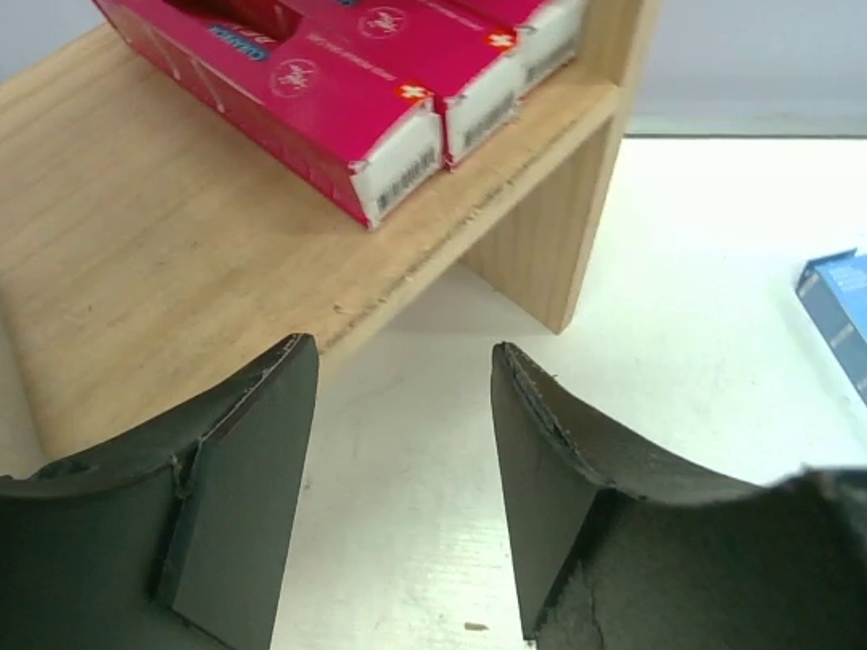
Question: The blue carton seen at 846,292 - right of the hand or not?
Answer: yes

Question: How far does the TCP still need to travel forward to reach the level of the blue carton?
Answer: 16.3 cm

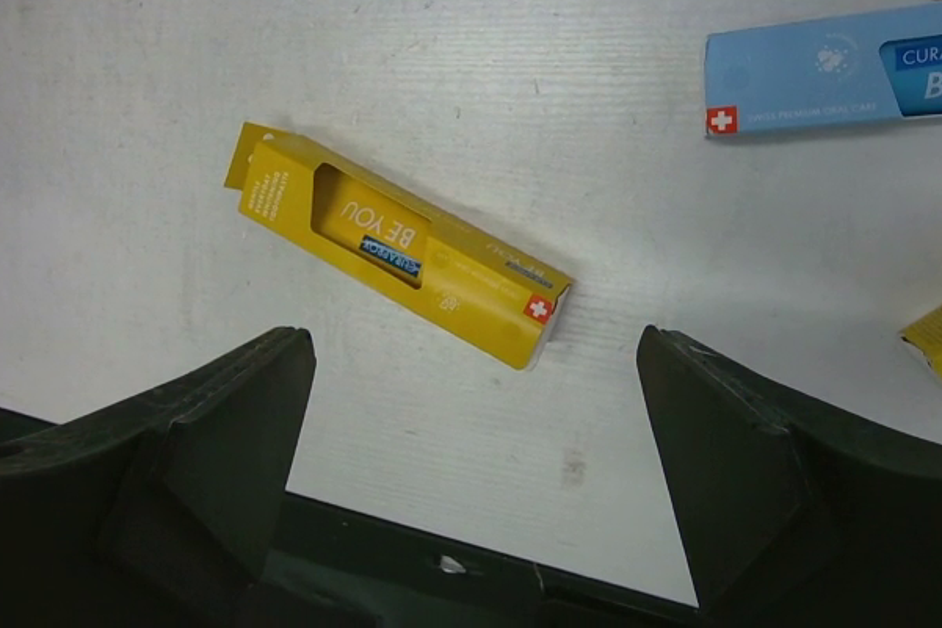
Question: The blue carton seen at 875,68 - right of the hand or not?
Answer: yes

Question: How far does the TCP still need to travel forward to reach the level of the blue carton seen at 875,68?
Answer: 9.7 cm

